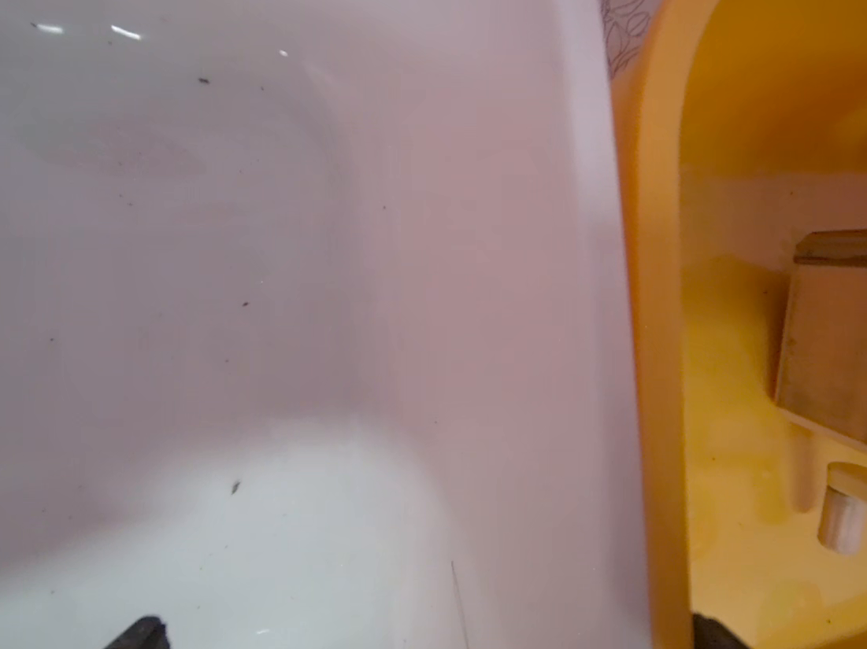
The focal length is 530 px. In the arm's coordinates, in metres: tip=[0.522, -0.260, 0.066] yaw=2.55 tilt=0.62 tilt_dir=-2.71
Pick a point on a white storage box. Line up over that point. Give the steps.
White storage box: at (104, 256)
Where the gripper would land: (374, 549)
Offset right in the image: about -0.062 m
Offset up in the image: about 0.067 m
Image right, in the arm's axes = (cos(yaw), sin(yaw)) = (cos(2.55), sin(2.55)) = (-0.830, 0.558)
Image up, in the arm's axes = (-sin(yaw), cos(yaw)) = (-0.558, -0.830)
Move = offset right * image right + offset up * image up = -0.062 * (-0.830, 0.558) + 0.067 * (-0.558, -0.830) = (0.014, -0.090) m
Target = tip + move = (0.522, -0.260) + (0.014, -0.090) = (0.536, -0.350) m
Distance to move = sqrt(0.014^2 + (-0.090)^2) = 0.091 m
Lined up already (within 0.02 m)? 0.091 >= 0.02, so no
